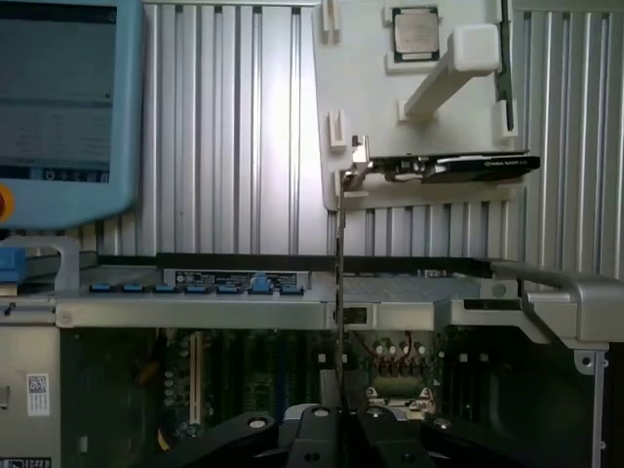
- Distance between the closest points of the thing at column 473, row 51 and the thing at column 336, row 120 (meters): 0.054 m
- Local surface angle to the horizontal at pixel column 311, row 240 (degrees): 0°
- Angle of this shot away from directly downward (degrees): 1°
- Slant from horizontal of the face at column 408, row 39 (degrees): 2°
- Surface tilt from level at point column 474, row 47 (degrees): 1°
